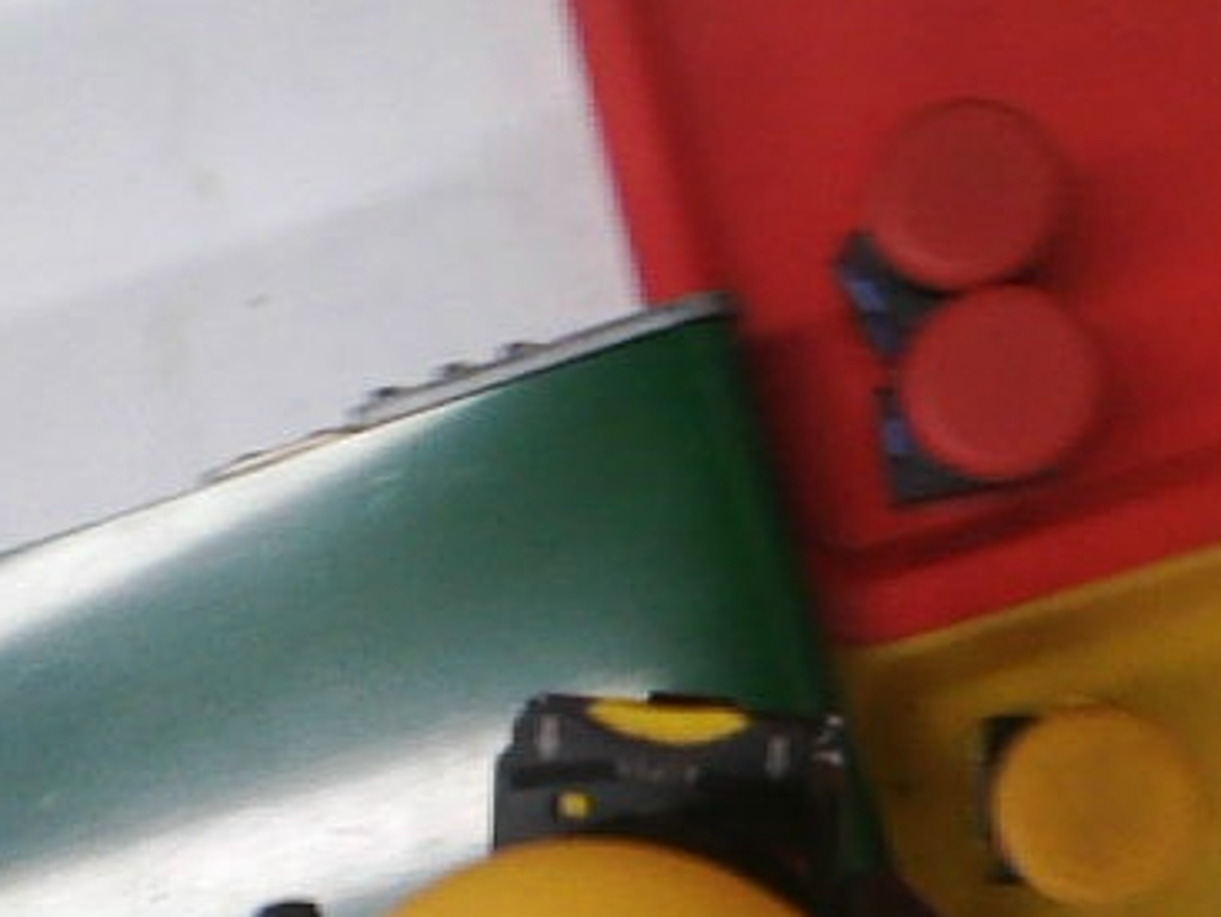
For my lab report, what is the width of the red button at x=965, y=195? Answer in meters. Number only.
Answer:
0.036
